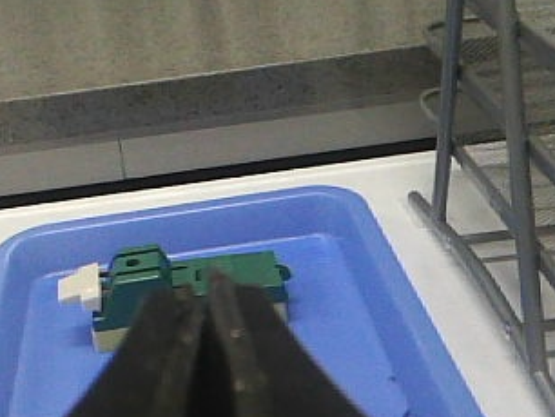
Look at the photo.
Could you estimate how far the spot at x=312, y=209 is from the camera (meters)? Its depth is about 0.647 m.
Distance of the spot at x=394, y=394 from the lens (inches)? 19.6 in from the camera.
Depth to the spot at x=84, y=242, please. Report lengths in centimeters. Roughly 63.1 cm.
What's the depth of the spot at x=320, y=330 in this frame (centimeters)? Somewhere near 55.2 cm.
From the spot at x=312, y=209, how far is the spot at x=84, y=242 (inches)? Estimated: 6.5 in.
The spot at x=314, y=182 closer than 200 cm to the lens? yes
